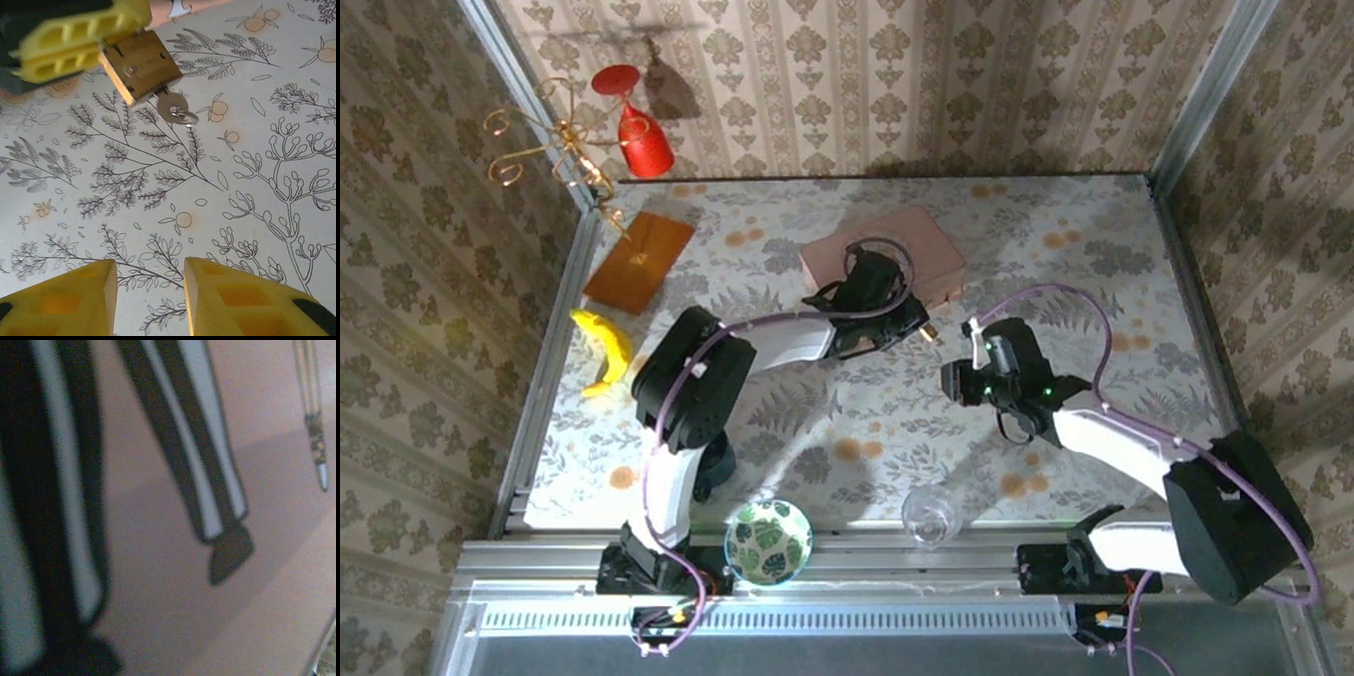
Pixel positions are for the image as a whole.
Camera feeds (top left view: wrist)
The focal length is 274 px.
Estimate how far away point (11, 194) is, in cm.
19.6
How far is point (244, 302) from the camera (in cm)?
7.2
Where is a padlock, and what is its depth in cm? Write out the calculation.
Location: (139, 66)
Endpoints: (111, 79), (164, 45)
Apparent size = sqrt((164 - 111)^2 + (79 - 45)^2) = 63 px
True size ≈ 2.8 cm
Distance from the camera = focal length * true size / apparent size = 274 * 2.8 / 63 = 12.2 cm
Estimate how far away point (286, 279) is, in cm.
13.2
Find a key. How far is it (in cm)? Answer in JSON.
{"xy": [173, 110], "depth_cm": 12.2}
